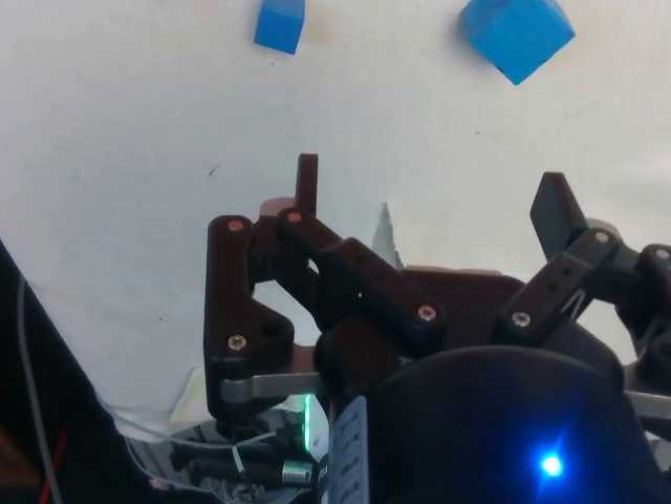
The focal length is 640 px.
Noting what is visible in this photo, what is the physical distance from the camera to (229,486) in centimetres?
92.5

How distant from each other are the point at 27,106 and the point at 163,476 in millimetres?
614

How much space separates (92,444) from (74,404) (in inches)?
3.12

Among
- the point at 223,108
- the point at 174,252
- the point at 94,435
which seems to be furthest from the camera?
the point at 94,435

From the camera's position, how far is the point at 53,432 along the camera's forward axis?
1095mm

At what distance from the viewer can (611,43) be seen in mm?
468

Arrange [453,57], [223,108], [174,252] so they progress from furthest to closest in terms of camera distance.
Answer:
[174,252] → [223,108] → [453,57]

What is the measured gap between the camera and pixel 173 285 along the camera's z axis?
0.66 metres

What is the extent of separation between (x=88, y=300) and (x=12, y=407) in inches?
20.14

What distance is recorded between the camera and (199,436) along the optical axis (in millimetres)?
847

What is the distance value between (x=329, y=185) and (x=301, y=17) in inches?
6.40

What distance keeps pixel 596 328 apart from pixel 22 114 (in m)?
0.59

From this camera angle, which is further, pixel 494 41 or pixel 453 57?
pixel 453 57

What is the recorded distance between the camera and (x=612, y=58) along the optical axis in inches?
18.73

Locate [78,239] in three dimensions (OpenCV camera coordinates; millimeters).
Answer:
(-249, -22, 615)

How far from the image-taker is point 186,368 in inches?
29.60

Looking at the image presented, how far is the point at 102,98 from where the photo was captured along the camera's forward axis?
50.9 cm

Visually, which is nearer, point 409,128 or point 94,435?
point 409,128

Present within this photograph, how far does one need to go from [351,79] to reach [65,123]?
237mm

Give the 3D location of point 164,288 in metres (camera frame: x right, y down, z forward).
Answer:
(-0.179, 0.026, 0.659)

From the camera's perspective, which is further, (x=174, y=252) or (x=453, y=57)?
(x=174, y=252)

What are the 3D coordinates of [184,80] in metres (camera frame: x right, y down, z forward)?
(-0.119, -0.142, 0.496)

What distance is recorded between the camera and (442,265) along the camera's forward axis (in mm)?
625
